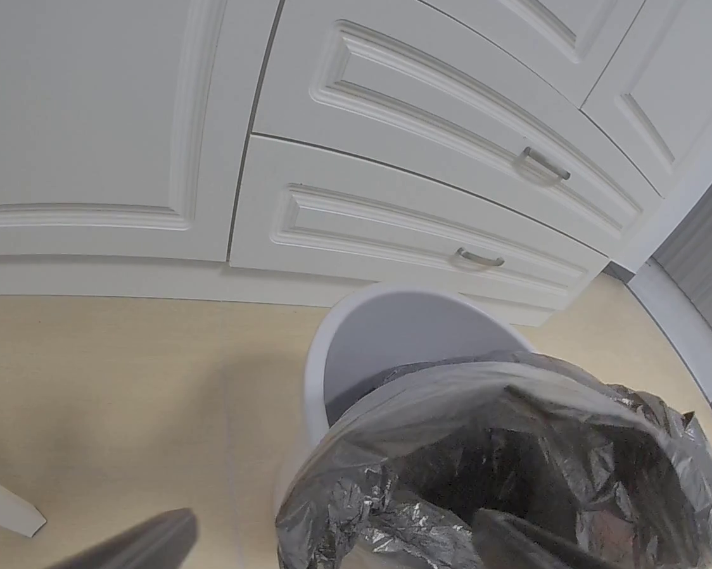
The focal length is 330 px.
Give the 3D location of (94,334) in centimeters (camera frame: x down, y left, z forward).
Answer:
(5.2, 35.2, 36.1)

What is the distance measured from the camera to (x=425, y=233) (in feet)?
1.63

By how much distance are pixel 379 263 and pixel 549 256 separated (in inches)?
14.31

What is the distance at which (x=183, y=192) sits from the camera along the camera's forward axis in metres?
0.35

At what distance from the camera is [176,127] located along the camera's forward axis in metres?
0.30

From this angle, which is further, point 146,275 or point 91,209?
point 146,275

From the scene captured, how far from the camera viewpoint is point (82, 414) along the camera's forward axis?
28.0 cm

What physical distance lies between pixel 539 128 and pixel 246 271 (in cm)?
45.5

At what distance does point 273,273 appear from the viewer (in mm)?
479

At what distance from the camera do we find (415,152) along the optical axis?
0.40 m

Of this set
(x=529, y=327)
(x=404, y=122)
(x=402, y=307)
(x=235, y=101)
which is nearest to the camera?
(x=402, y=307)

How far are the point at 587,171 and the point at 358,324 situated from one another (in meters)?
0.51

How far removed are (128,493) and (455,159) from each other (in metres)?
0.55

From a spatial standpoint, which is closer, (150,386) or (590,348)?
(150,386)

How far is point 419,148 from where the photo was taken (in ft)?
1.31

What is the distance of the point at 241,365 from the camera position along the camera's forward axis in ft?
1.37

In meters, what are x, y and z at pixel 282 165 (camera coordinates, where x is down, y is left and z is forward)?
(-0.138, 0.081, 0.369)

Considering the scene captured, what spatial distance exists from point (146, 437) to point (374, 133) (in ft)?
1.42

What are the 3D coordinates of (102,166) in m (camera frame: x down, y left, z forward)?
(-0.142, 0.269, 0.296)

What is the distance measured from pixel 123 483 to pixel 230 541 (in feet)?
0.42

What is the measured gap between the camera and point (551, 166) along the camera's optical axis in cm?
45.5

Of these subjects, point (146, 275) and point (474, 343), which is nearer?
point (474, 343)

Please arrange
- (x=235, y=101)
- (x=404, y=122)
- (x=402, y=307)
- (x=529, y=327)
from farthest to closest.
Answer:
(x=529, y=327) > (x=404, y=122) > (x=235, y=101) > (x=402, y=307)
